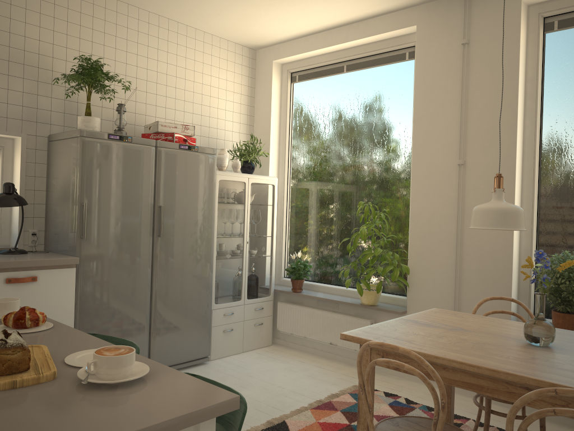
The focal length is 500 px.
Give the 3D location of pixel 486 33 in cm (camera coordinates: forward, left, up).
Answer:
(350, -141, 125)

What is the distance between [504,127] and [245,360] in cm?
272

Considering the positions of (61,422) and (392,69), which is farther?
(392,69)

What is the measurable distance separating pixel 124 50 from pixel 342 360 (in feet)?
10.3

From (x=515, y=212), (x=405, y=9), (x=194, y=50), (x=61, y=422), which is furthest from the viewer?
(x=194, y=50)

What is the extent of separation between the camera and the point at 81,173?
128 inches

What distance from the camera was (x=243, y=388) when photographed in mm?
3548

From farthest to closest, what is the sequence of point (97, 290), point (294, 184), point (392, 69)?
point (294, 184), point (392, 69), point (97, 290)

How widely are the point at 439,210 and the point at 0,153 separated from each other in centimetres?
319

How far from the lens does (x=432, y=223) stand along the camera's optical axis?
374cm

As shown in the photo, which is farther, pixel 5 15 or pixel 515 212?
pixel 5 15

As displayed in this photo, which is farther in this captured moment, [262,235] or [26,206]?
[262,235]

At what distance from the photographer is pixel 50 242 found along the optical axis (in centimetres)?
350

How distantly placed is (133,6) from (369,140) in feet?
7.38

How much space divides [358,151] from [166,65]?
72.0 inches

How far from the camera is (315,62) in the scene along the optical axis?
4728 mm

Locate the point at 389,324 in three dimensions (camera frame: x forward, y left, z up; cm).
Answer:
(233, -48, -53)

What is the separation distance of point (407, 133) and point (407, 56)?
633 mm

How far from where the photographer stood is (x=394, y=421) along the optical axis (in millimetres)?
2056

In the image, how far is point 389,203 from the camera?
165 inches

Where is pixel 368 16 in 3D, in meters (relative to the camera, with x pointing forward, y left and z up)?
(4.11, -0.67, 1.61)

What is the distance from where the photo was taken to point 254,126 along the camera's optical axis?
16.6 feet

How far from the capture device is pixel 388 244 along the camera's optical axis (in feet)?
13.7
